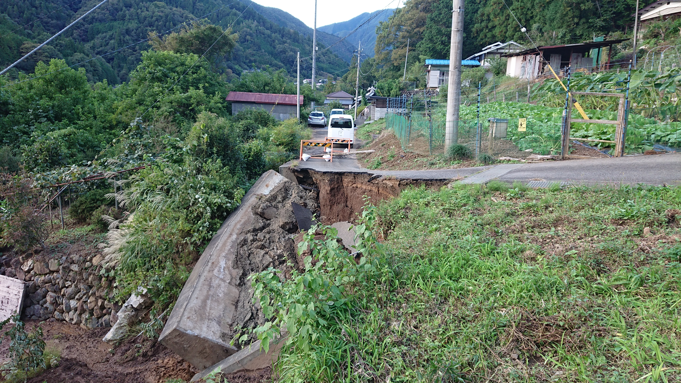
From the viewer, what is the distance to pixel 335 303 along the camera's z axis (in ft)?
14.1

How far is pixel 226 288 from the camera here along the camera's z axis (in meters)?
6.83

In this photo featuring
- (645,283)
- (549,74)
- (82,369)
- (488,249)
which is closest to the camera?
(645,283)

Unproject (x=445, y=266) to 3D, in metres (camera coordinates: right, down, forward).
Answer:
(1.25, 0.89, 4.71)

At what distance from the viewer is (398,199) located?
25.5 feet

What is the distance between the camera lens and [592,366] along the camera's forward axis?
3.20 meters

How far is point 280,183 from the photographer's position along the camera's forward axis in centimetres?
1085

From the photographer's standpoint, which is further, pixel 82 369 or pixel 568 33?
pixel 568 33

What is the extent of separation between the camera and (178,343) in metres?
5.63

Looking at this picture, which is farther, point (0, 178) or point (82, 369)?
point (0, 178)

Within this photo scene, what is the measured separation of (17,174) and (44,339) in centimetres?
415

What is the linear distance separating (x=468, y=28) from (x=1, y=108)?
1991 inches

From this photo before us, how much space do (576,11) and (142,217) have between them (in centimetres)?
4189

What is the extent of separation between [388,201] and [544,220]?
312 cm

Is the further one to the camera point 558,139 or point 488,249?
point 558,139

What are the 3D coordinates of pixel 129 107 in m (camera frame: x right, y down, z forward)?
(-12.29, -4.90, 23.22)

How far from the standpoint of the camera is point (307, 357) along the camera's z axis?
387 centimetres

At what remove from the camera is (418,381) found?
329 cm

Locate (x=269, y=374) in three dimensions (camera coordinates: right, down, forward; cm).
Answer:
(-79, 205, 447)

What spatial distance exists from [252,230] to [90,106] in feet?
63.2

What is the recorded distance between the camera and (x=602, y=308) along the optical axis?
3.72m

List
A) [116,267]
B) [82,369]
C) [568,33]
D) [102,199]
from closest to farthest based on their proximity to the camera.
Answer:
[82,369], [116,267], [102,199], [568,33]

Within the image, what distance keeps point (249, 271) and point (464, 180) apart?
4796 millimetres
